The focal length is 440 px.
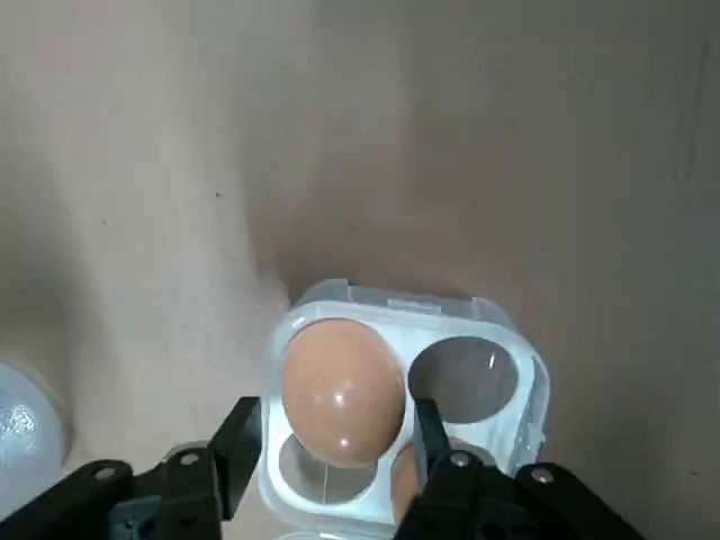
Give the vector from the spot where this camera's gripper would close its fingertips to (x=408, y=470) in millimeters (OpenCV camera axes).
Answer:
(26, 23, 8)

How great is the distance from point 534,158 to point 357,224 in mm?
73

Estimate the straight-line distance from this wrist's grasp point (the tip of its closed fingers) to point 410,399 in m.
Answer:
0.03

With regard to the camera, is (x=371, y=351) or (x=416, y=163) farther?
(x=416, y=163)

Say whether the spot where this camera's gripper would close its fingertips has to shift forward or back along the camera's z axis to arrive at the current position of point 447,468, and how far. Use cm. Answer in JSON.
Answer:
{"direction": "back", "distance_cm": 5.4}

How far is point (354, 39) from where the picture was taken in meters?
0.16

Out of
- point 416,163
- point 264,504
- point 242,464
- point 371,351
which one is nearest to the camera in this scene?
point 242,464

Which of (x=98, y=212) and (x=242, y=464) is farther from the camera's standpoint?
(x=98, y=212)

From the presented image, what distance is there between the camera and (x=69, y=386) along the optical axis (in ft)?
0.70

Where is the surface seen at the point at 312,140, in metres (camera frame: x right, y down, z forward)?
(-0.019, -0.053, 0.169)

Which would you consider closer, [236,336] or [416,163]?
[416,163]

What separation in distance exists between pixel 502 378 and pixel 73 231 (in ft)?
0.62

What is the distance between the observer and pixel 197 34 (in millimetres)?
161

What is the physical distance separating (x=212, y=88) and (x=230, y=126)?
0.01 m

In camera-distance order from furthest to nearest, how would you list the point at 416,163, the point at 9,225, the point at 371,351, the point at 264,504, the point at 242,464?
the point at 264,504 > the point at 9,225 > the point at 416,163 > the point at 371,351 > the point at 242,464

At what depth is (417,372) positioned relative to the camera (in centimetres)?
18.4

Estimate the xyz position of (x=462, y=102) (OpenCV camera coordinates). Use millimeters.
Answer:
(37, -64, 161)

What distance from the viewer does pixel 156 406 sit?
0.21 metres

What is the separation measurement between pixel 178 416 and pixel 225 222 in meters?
0.10

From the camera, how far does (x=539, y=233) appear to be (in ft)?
0.57

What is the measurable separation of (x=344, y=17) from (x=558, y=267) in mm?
126

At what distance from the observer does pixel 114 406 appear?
215mm

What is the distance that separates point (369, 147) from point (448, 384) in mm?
101

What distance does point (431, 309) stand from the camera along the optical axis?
161mm

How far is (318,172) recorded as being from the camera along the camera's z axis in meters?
0.17

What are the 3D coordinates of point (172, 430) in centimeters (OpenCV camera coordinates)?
(-9.5, 7.7, 21.7)

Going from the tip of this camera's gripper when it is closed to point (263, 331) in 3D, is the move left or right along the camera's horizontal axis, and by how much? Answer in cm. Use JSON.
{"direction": "left", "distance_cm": 3.6}
